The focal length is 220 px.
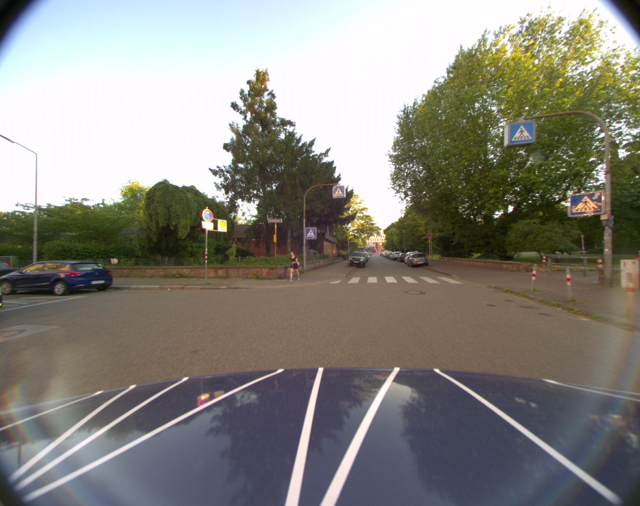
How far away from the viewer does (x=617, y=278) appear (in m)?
7.67

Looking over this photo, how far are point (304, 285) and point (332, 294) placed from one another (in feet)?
10.7

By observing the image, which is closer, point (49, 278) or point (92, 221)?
point (49, 278)

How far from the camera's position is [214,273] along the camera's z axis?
1305 cm

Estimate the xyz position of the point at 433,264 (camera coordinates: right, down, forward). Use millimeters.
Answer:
(12196, 1019, 24360)

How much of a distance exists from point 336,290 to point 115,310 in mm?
7631

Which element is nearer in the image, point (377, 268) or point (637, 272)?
point (637, 272)

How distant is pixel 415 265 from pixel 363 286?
17.5 metres

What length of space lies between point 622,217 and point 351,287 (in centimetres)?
2029

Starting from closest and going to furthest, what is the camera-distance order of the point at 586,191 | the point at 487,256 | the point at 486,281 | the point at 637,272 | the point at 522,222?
the point at 637,272 → the point at 486,281 → the point at 522,222 → the point at 586,191 → the point at 487,256

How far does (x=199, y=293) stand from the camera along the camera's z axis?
9.82m

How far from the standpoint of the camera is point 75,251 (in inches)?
640

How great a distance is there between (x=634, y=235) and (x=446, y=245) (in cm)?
1605

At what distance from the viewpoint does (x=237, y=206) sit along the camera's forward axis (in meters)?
24.9

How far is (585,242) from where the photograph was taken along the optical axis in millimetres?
14898

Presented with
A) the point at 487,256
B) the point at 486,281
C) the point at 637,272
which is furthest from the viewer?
the point at 487,256

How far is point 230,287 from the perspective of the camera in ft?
34.9

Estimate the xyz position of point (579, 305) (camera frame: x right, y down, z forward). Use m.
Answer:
(6.99, 1.36, 6.09)

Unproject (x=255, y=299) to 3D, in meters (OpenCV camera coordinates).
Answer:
(-2.44, 1.61, 8.33)

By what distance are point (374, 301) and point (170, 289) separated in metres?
9.21

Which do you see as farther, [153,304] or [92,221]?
[92,221]

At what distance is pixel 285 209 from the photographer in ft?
61.6

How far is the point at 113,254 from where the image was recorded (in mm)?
18873
